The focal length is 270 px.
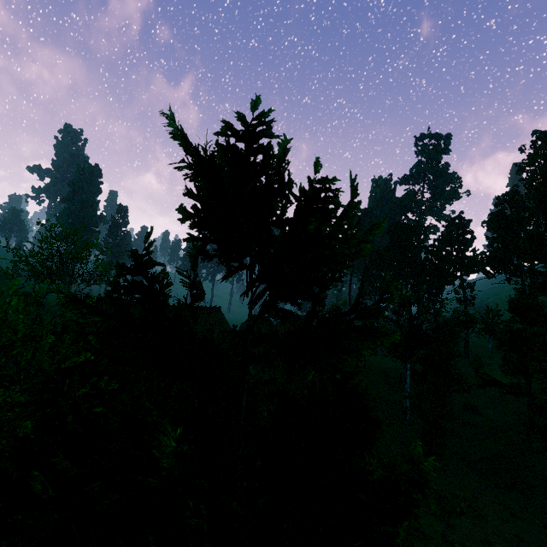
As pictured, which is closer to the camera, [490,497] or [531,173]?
[490,497]

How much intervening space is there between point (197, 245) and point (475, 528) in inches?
852

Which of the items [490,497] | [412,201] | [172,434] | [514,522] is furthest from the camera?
[412,201]

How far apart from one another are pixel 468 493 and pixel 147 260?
2487 cm

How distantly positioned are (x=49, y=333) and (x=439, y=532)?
64.9 ft

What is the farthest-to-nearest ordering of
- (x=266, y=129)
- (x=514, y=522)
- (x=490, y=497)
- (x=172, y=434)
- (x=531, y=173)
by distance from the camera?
(x=531, y=173)
(x=490, y=497)
(x=514, y=522)
(x=266, y=129)
(x=172, y=434)

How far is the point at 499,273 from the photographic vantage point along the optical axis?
51125 millimetres

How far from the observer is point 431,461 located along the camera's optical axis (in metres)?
3.20

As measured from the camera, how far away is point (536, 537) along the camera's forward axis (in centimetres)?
1439

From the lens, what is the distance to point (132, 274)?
7.13 feet

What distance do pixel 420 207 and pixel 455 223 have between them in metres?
11.6

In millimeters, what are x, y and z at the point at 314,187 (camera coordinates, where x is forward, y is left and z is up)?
(2055, -311, 645)

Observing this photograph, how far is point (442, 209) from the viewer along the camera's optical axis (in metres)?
75.1

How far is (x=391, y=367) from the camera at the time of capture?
156ft

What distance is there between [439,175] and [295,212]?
92.6 metres

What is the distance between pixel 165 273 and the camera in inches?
80.7

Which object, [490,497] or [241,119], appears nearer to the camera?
[241,119]

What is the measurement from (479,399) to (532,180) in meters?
40.3

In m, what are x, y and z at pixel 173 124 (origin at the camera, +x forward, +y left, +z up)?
(1.90, 0.70, 1.04)

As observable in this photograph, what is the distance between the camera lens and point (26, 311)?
10750 mm

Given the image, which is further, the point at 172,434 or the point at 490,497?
the point at 490,497

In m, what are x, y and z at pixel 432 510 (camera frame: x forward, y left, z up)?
(15.37, -8.91, -13.33)

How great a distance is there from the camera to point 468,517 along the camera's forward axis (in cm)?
1530
